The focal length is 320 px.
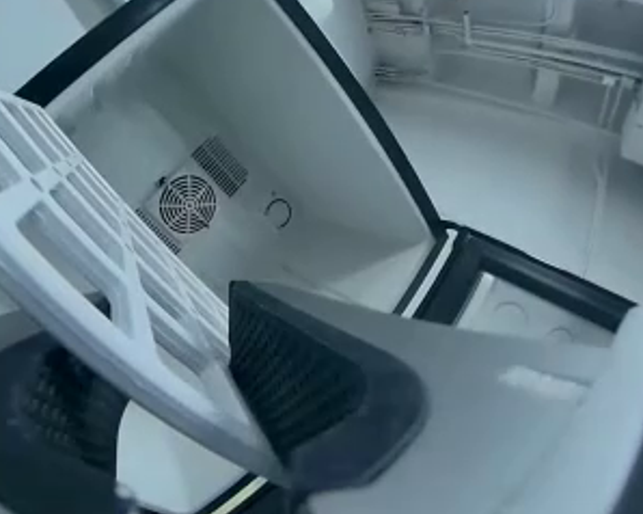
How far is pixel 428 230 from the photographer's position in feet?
1.311

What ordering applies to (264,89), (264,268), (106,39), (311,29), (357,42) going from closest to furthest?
(106,39) < (311,29) < (264,89) < (264,268) < (357,42)

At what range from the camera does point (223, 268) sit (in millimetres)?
476

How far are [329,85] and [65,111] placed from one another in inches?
8.52

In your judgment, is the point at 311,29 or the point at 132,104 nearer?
the point at 311,29

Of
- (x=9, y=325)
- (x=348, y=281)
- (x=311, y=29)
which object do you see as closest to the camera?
(x=9, y=325)

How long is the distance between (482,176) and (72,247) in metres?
2.504

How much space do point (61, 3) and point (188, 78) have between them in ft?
3.186

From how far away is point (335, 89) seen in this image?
0.877 feet

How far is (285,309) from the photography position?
101mm

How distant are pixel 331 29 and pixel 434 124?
3.560ft

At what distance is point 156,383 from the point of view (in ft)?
0.227

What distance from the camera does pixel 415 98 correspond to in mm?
2611

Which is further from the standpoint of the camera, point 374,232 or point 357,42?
point 357,42

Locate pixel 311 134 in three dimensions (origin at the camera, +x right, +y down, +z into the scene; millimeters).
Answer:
(-5, -128, 346)

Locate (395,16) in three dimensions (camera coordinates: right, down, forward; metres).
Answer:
(0.661, -1.591, 2.007)

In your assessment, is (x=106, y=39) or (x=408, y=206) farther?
(x=408, y=206)

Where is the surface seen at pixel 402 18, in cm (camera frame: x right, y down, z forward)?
(70.0, -156.0, 199.9)

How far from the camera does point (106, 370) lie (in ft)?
0.201

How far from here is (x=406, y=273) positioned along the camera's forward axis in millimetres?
407

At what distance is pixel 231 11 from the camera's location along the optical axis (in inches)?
8.87

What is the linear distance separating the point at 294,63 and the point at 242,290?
23.1 cm

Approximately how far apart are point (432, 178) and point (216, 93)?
217.8 cm
